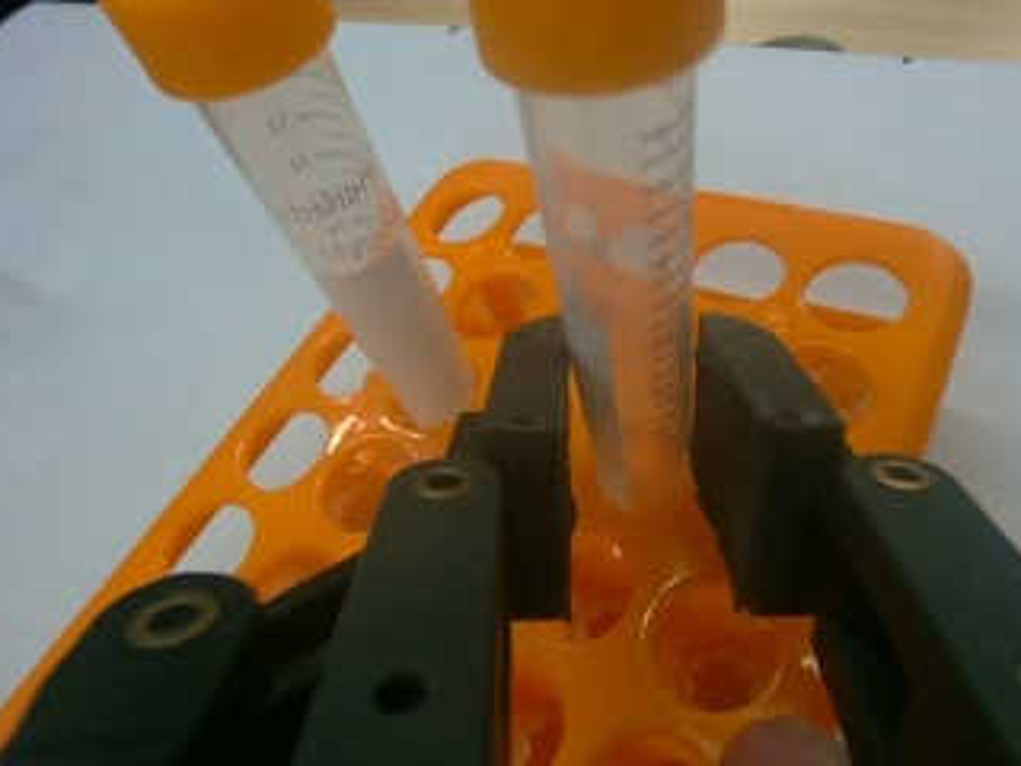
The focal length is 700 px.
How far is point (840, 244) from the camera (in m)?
0.135
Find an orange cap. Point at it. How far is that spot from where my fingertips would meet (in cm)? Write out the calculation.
Where the fingertips would meet: pixel (637, 423), depth ≈ 11.2 cm
Orange cap: pixel (563, 46), depth ≈ 4.9 cm
Ahead = object depth − fingertip depth = 4.9 − 11.2 = -6.3 cm
Right of the fingertips ≈ -1.0 cm
Down from the fingertips ≈ -3.0 cm
Straight-line distance = √(ahead² + right² + down²) = √((-6.3)² + (-1.0)² + (-3.0)²) = 7.0 cm
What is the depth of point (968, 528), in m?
0.063
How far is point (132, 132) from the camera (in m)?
0.345
